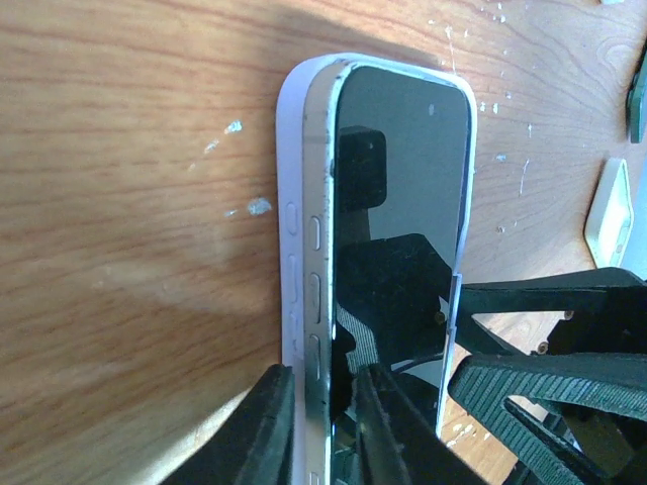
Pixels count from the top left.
Tell me: pixel (91, 251) or the pale lilac phone case @ (293, 223), which is nearer the camera?
[A] pixel (91, 251) [B] the pale lilac phone case @ (293, 223)
=> [A] pixel (91, 251)
Distance from the pale lilac phone case @ (293, 223) to pixel (545, 121)?
[A] 2 inches [B] 4 inches [C] 14 inches [D] 7 inches
=> [D] 7 inches
Compute the depth of pixel (545, 121) in camera coordinates.
[A] 8 inches [B] 17 inches
=> [A] 8 inches
Say the depth of pixel (492, 47).
[A] 4 inches [B] 12 inches [C] 9 inches [D] 6 inches
=> [D] 6 inches
i need the depth for pixel (455, 173)
[A] 5 inches [B] 10 inches
=> [A] 5 inches
